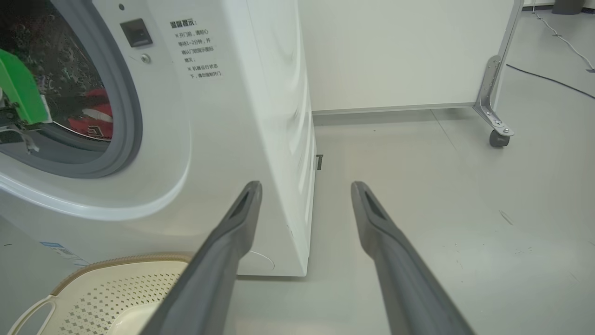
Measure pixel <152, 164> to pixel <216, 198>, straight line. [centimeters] 9.3 centimeters
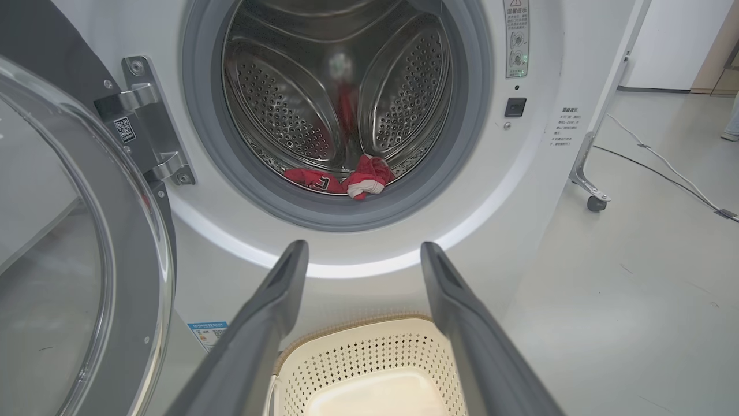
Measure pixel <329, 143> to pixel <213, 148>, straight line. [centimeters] 38.7 centimeters
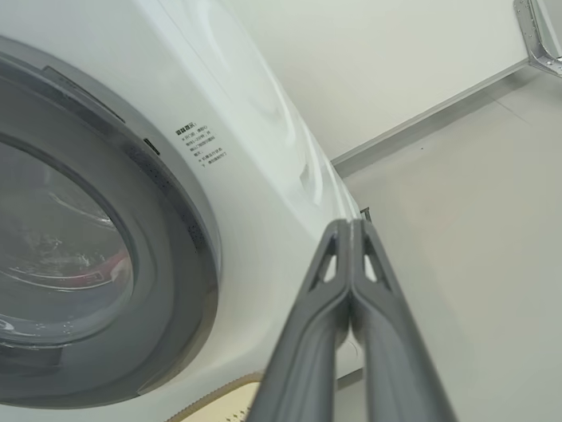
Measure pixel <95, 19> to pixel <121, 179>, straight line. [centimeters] 13.1 centimeters
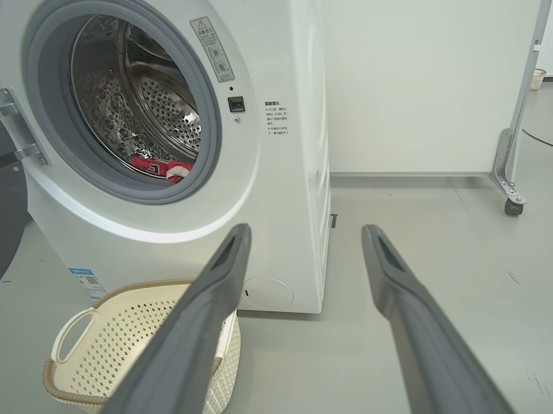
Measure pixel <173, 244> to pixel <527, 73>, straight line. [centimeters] 99.7 centimeters
